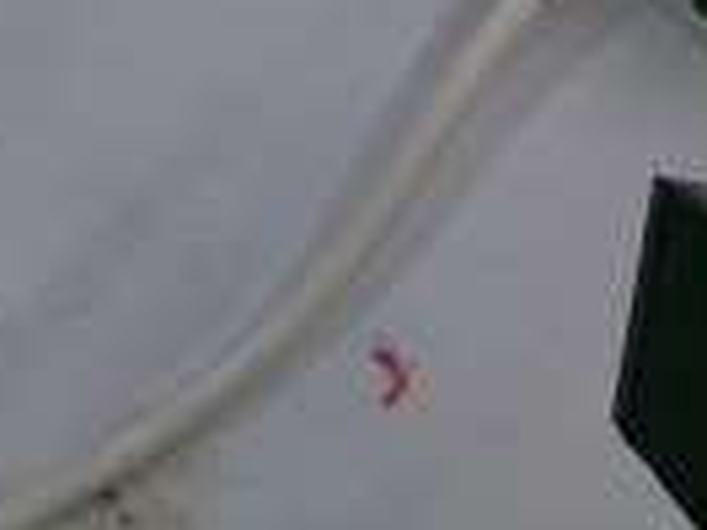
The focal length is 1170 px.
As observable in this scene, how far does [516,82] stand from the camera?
0.721 feet

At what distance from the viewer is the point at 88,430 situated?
0.697 feet

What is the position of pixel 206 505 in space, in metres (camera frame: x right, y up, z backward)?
(-0.028, -0.045, -0.216)

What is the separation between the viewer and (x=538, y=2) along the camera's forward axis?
20.5cm

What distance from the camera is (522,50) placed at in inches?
8.65

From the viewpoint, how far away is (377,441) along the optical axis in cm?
22.0

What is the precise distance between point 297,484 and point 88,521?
0.130 feet

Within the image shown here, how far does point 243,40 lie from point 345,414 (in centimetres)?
7.1

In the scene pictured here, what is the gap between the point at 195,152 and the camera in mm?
213

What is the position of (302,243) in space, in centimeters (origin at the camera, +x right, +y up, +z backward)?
(-1.0, 0.4, -21.6)

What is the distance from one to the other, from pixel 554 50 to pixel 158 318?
8.7 centimetres

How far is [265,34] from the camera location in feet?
0.70

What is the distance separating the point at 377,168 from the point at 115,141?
48mm

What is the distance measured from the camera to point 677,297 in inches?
4.64

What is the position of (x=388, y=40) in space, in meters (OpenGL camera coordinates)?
(0.005, 0.041, -0.216)

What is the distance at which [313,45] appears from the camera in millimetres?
215
